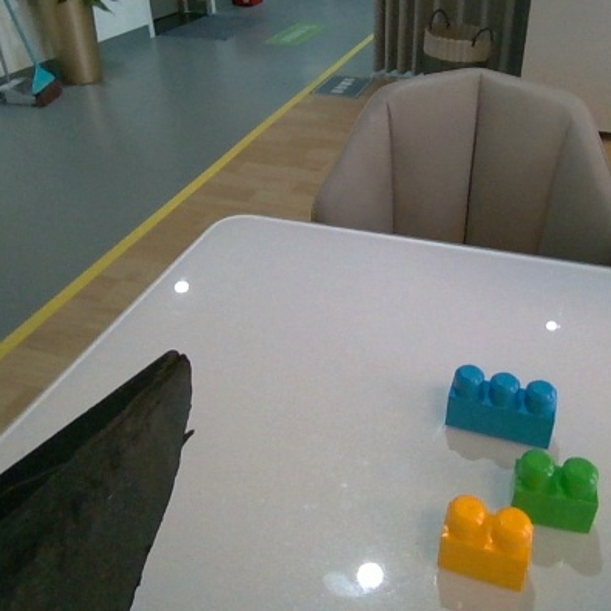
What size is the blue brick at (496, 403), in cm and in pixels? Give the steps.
True size ≈ 9.3 cm
Edge pixels: (449, 393), (554, 417)
Size in pixels = √((554 - 449)² + (417 - 393)²) = 108 px
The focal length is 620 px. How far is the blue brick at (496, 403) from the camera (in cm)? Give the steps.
Distance from the camera = focal length · true size / size in pixels = 620 · 9.3 / 108 = 53.4 cm
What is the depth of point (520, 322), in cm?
73.2
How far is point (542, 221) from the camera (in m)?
0.921
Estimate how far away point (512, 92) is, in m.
0.878
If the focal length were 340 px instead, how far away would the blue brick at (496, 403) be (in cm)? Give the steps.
Distance from the camera = focal length · true size / size in pixels = 340 · 9.3 / 108 = 29.3 cm
